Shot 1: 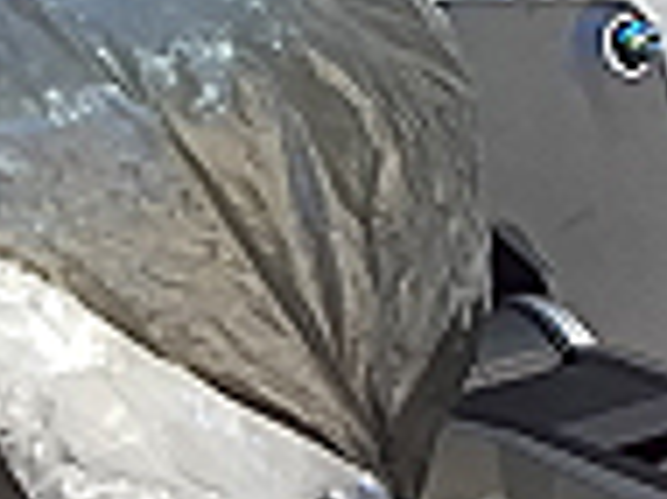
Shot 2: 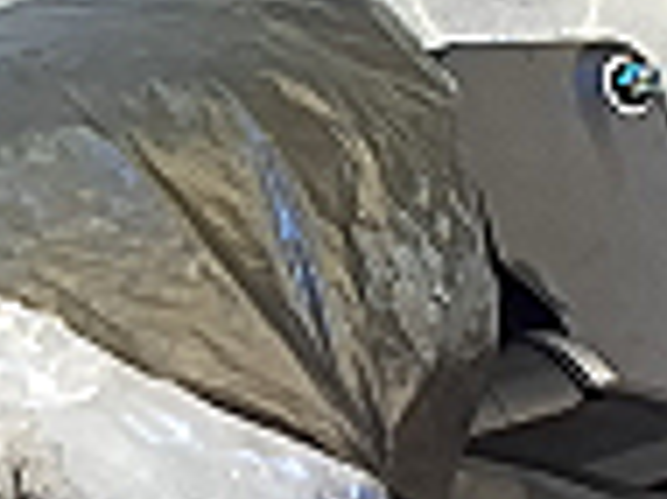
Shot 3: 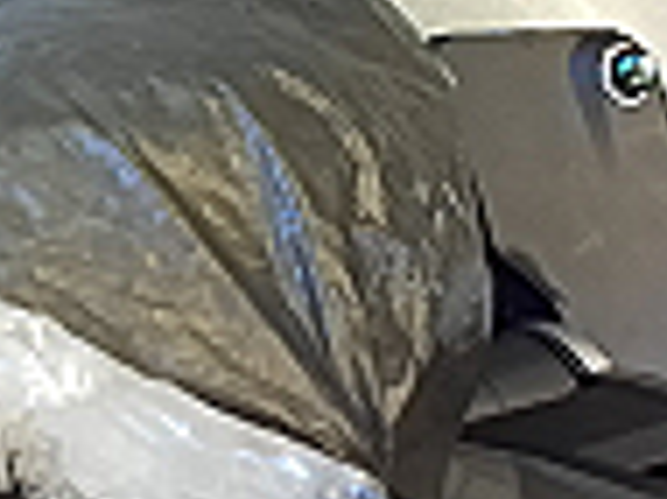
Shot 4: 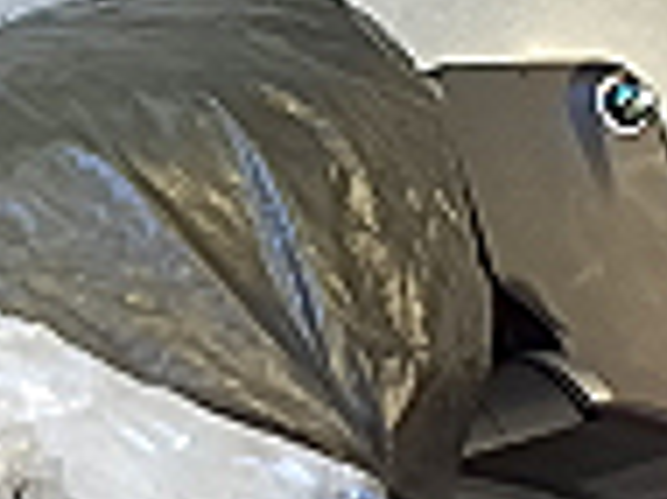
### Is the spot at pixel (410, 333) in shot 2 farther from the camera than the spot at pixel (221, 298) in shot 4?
Yes

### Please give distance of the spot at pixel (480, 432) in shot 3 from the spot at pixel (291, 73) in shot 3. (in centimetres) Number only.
18.9

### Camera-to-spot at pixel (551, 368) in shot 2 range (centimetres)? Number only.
43.1

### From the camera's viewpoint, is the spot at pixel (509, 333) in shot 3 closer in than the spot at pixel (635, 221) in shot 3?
Yes

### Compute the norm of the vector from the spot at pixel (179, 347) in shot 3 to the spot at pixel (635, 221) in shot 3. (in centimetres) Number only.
53.8

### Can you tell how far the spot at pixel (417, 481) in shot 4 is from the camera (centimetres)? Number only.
15.6

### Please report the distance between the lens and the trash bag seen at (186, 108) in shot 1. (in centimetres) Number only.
14.8

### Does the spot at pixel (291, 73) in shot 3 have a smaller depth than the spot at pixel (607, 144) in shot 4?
Yes

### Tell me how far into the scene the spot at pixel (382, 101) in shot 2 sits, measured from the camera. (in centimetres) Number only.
21.4

